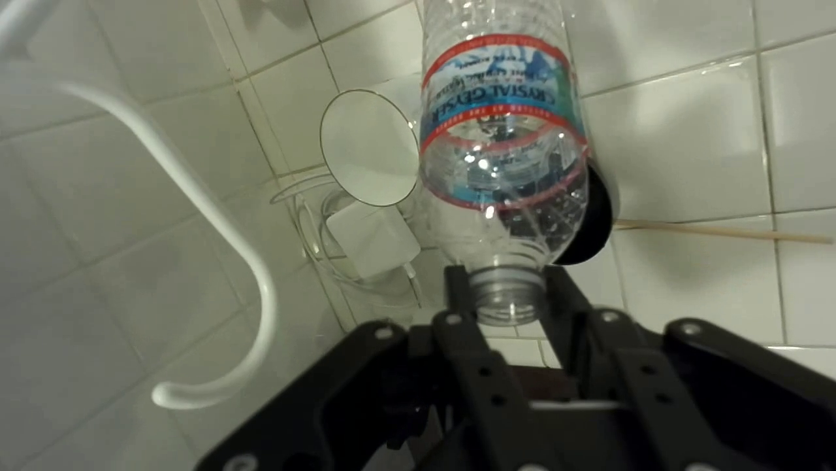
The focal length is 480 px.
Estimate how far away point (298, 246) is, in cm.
56.9
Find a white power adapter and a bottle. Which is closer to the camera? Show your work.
White power adapter: pixel (373, 234), depth ≈ 46.7 cm
Bottle: pixel (503, 138), depth ≈ 16.8 cm
Compare the depths: 16.8 < 46.7
Closer to the camera: bottle
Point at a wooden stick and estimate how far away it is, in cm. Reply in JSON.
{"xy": [628, 223], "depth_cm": 38.3}
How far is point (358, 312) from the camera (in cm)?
59.7
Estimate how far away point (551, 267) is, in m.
0.16
